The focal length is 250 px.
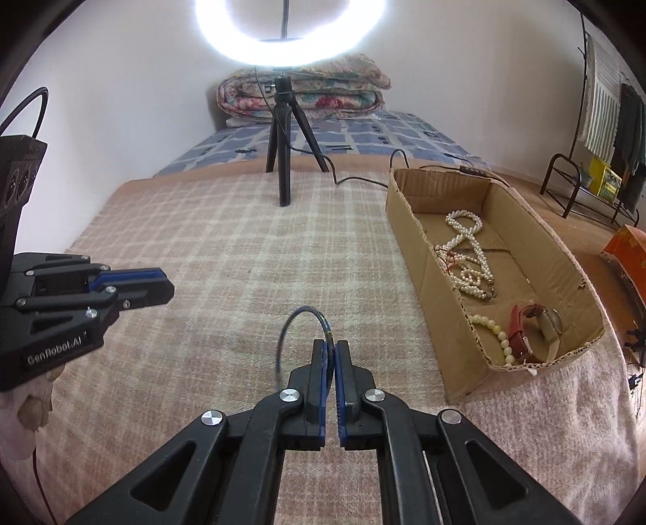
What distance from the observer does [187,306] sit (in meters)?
0.217

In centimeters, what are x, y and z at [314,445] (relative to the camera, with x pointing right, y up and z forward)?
(-0.3, -5.1, 6.5)

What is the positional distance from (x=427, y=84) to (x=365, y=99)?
2.172 ft

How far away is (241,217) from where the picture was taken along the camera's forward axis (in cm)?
32.3

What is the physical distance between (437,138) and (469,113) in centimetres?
85.9

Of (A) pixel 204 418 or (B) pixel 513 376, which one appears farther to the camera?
(B) pixel 513 376

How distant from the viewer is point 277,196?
36.2 cm

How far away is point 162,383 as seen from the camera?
0.529ft

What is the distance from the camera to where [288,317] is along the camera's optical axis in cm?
20.7

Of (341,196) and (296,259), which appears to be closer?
(296,259)

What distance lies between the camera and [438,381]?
0.536 ft

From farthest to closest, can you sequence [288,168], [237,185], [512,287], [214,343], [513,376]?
[237,185]
[288,168]
[512,287]
[214,343]
[513,376]

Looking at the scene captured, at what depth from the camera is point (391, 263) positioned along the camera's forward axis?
250 mm

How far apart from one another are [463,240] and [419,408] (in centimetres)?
20.6

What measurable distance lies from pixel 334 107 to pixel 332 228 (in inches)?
35.43

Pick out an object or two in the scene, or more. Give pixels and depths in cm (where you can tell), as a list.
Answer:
- glowing ring light (291, 36)
- fuzzy pink-and-cream plaid blanket (227, 242): 28.4 cm
- folded floral quilt (303, 90): 82.2 cm
- red strap (517, 339): 15.7 cm

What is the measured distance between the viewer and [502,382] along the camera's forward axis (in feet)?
0.379

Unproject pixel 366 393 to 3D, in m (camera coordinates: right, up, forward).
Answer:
(0.014, -0.038, 0.079)
